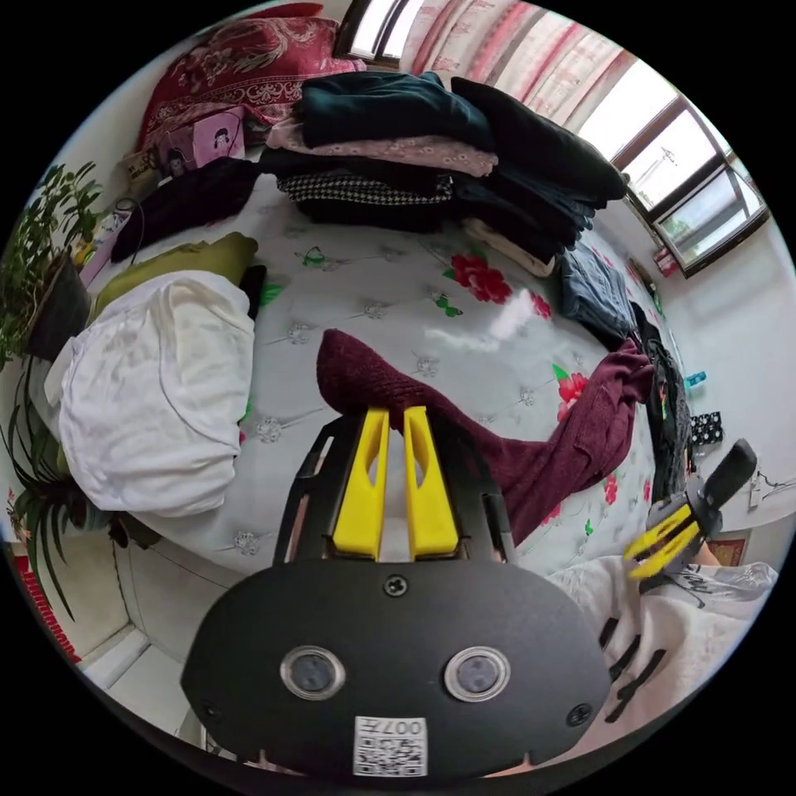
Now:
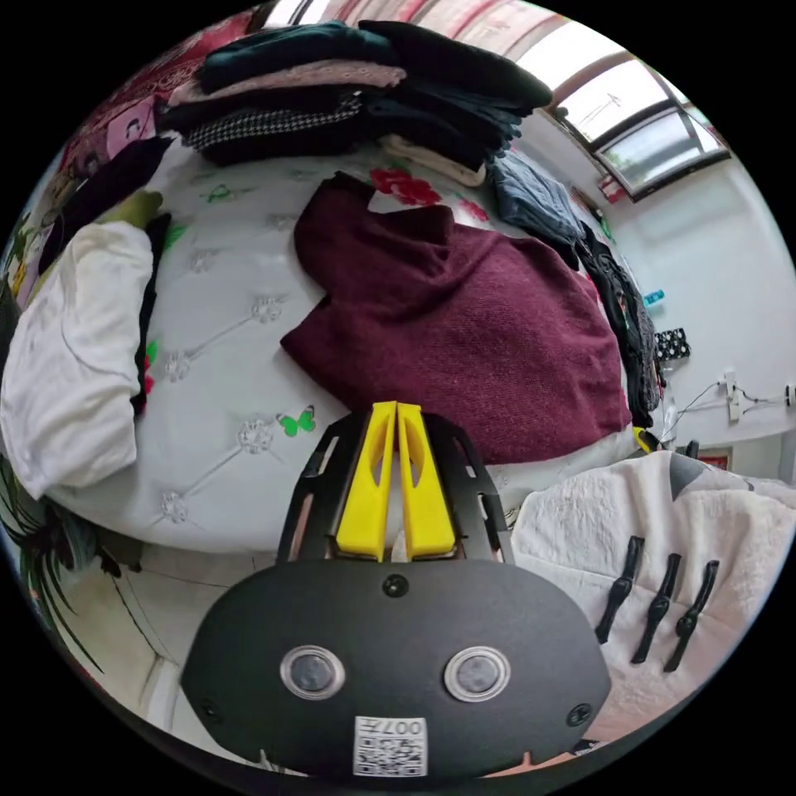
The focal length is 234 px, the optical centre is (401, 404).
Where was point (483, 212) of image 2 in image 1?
[547, 307]
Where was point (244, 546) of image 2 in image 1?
hidden
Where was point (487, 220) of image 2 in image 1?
[549, 315]
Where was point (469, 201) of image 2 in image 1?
[536, 294]
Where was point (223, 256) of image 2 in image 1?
[319, 333]
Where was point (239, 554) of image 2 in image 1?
hidden
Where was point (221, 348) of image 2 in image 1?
[314, 424]
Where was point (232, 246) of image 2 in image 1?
[328, 324]
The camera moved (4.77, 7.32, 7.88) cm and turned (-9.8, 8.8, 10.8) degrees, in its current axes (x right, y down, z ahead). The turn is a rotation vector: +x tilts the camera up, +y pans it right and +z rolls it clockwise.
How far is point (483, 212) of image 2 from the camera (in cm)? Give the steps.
In image 1: (547, 307)
Lens distortion: too large to triangulate
Depth by eye ~ 49.0 cm
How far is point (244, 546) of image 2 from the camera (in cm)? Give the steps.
In image 1: hidden, so can't triangulate
Depth by eye ~ 21.7 cm
